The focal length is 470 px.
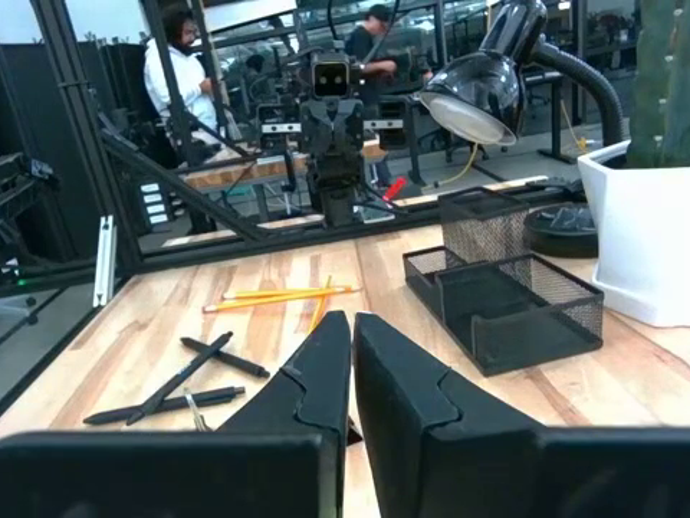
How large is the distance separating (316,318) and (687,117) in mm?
375

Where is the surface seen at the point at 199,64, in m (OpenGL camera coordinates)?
(-0.873, 1.164, -2.711)

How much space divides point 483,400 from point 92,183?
0.770m

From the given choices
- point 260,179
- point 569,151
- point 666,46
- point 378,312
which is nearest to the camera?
point 666,46

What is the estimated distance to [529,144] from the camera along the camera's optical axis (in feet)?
15.247

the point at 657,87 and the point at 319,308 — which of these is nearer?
the point at 657,87

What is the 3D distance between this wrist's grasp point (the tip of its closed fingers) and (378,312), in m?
0.410

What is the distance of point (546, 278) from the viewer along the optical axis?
0.452 m

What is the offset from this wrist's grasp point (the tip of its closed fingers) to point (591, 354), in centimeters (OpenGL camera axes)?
(19.8, -6.1, -28.4)

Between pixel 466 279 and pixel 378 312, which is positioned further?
pixel 378 312

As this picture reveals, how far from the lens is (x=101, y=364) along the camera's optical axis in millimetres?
494

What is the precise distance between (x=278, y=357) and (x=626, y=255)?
0.326 metres

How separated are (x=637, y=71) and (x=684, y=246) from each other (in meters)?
0.149

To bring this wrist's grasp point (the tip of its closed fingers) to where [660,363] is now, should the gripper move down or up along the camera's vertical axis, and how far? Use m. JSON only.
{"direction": "down", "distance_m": 0.063}

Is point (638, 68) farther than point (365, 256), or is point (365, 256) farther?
point (365, 256)

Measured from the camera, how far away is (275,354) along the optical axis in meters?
0.467

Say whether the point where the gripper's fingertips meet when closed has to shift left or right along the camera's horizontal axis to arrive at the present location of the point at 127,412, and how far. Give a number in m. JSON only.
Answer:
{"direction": "left", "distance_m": 0.195}

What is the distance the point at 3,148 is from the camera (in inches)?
133.95

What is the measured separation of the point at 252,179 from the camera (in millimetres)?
1745

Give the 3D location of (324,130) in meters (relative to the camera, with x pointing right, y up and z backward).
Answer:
(-0.026, 0.154, -0.558)

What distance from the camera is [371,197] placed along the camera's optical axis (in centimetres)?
78.3

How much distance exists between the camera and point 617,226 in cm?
40.3

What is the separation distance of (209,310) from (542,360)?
38.7cm

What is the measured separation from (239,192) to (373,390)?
1881mm

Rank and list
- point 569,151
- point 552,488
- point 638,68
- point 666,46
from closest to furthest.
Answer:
point 552,488
point 666,46
point 638,68
point 569,151

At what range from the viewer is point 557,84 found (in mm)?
4283

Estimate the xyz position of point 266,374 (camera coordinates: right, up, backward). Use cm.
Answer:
(-7.3, -10.7, -42.9)
